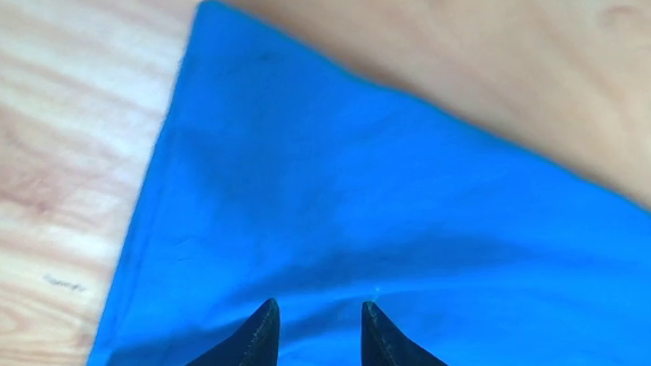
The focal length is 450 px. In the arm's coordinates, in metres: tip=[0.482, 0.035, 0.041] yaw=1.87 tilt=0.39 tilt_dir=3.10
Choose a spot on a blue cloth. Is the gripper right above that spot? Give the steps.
Blue cloth: pixel (306, 185)
Spot straight below the gripper: (310, 272)
Gap right in the picture ≈ -0.002 m
Gap up in the picture ≈ 0.035 m
Picture right, in the arm's axes = (cos(yaw), sin(yaw)) = (cos(1.87), sin(1.87)) = (-0.295, 0.956)
Picture up, in the arm's axes = (-sin(yaw), cos(yaw)) = (-0.956, -0.295)
Move = gap right · picture right + gap up · picture up = -0.002 · (-0.295, 0.956) + 0.035 · (-0.956, -0.295) = (-0.033, -0.012) m
New position = tip + move = (0.482, 0.035) + (-0.033, -0.012) = (0.449, 0.023) m
Length of the move = √((-0.033)² + (-0.012)²) = 0.035 m
Lined up (within 0.02 m)? 0.035 ≥ 0.02, so no
